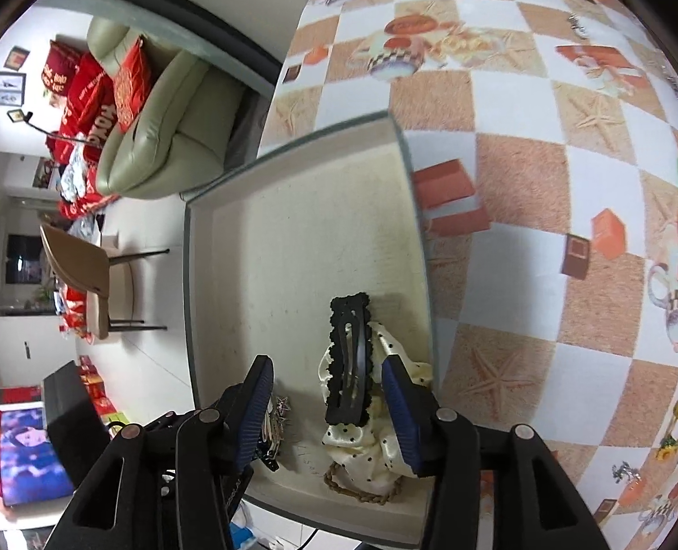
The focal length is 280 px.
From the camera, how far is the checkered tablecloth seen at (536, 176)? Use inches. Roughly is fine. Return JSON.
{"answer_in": 5}
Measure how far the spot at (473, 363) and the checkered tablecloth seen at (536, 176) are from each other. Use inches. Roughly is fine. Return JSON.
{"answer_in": 5}
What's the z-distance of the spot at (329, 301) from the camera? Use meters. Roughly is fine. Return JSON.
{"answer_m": 0.19}
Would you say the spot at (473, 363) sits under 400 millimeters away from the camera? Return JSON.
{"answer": true}
